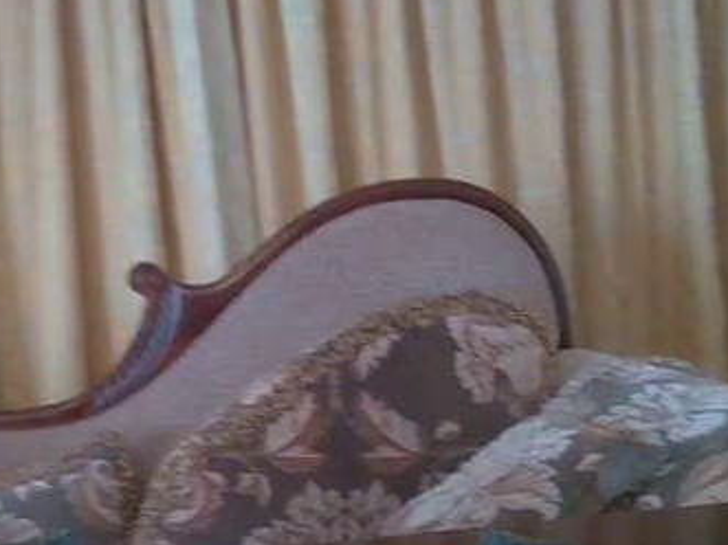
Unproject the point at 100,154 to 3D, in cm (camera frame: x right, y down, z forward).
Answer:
(-66.8, -30.1, 214.6)

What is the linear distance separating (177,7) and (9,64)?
1.466ft

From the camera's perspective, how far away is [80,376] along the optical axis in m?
2.144

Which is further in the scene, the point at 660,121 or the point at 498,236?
the point at 660,121

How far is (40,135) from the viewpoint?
6.975 ft

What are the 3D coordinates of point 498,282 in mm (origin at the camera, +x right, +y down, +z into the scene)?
(247, 21, 1677)

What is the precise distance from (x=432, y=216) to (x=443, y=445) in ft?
1.592

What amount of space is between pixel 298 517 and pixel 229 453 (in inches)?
6.04

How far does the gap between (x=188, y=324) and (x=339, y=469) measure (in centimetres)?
47.3

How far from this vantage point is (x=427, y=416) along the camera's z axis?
1.415m

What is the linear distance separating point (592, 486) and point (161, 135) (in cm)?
145.8

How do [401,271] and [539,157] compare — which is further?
[539,157]

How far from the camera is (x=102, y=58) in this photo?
2.139m

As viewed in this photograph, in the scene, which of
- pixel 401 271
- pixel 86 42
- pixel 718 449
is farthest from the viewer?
pixel 86 42

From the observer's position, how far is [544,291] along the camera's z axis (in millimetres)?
1733

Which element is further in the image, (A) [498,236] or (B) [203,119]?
(B) [203,119]

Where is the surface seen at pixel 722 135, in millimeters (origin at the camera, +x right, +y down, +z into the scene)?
(911, -348, 2407)

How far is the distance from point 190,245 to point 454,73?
0.803 metres

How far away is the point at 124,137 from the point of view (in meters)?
2.140

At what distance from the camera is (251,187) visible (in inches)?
87.04

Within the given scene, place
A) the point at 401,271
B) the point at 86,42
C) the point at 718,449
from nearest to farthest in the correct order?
1. the point at 718,449
2. the point at 401,271
3. the point at 86,42

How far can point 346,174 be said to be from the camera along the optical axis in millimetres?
2261

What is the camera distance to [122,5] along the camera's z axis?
7.009 ft
